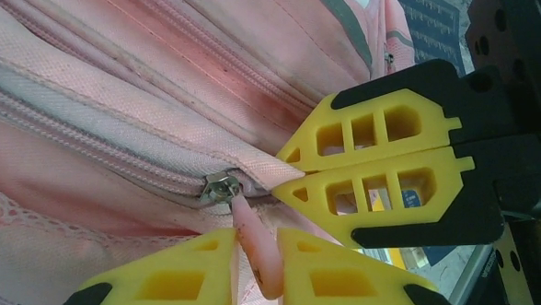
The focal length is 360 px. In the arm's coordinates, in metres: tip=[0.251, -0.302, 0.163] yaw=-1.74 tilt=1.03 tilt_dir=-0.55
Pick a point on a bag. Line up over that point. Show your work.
Bag: pixel (80, 94)
Spot straight below the gripper: (257, 249)
Gap right in the image ≈ -0.049 m
Gap up in the image ≈ 0.035 m
Image right, in the arm's axes = (cos(yaw), sin(yaw)) = (cos(-1.74), sin(-1.74)) = (-0.168, -0.986)
Image up, in the arm's axes = (-sin(yaw), cos(yaw)) = (0.986, -0.168)
Move = gap right * image right + gap up * image up = -0.049 * (-0.168, -0.986) + 0.035 * (0.986, -0.168) = (0.043, 0.042) m
Goal = tip + move = (0.251, -0.302) + (0.043, 0.042) = (0.294, -0.260) m
Length of the move = sqrt(0.043^2 + 0.042^2) = 0.060 m
Already lined up (within 0.02 m)? 0.060 >= 0.02, so no
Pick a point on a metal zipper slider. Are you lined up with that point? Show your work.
Metal zipper slider: pixel (222, 188)
Spot straight below the gripper: (257, 249)
Gap right in the image ≈ -0.004 m
Gap up in the image ≈ 0.018 m
Image right, in the arm's axes = (cos(yaw), sin(yaw)) = (cos(-1.74), sin(-1.74)) = (-0.168, -0.986)
Image up, in the arm's axes = (-sin(yaw), cos(yaw)) = (0.986, -0.168)
Move = gap right * image right + gap up * image up = -0.004 * (-0.168, -0.986) + 0.018 * (0.986, -0.168) = (0.018, 0.001) m
Goal = tip + move = (0.251, -0.302) + (0.018, 0.001) = (0.269, -0.301) m
Length of the move = sqrt(0.018^2 + 0.001^2) = 0.018 m
Lined up (within 0.02 m)? 0.018 < 0.02, so yes
